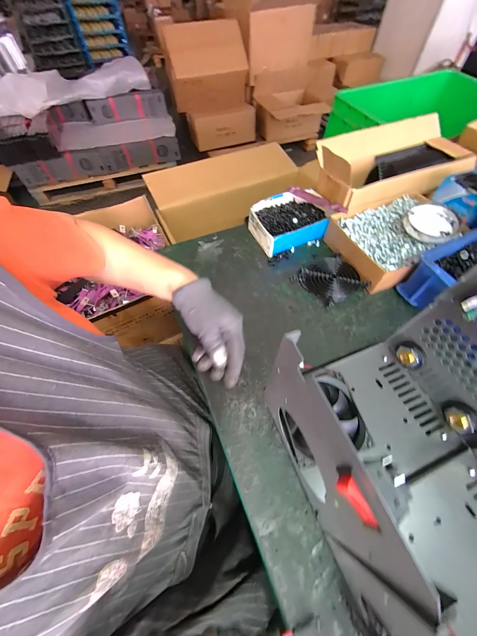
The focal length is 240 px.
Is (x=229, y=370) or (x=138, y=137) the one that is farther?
(x=138, y=137)

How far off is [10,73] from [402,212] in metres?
2.465

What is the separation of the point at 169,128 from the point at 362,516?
2.297 metres

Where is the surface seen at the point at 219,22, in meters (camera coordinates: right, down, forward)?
(-0.130, -2.024, 1.642)

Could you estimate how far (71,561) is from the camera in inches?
7.65

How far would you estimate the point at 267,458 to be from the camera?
0.984 ft

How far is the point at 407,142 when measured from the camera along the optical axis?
1.768ft

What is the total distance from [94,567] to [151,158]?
7.079ft

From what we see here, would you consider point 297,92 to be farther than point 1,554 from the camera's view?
Yes

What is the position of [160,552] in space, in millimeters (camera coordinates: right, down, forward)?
(-96, 288, 293)

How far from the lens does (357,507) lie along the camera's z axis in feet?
0.454

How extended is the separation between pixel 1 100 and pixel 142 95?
0.868 m

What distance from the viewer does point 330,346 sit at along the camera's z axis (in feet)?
1.223

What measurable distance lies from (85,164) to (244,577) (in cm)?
227.9

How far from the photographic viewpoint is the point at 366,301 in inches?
16.56

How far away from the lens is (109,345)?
0.893 ft

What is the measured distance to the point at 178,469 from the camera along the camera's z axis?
30.6cm

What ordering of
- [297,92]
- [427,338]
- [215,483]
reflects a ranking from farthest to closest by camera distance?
[297,92] → [215,483] → [427,338]

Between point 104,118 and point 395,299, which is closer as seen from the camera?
point 395,299

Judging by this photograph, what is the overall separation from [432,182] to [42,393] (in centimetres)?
70.9

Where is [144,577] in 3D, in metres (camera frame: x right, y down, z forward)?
(-0.107, 0.293, 0.270)

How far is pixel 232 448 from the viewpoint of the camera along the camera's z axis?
306 millimetres

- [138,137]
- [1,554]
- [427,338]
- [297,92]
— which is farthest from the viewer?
[297,92]
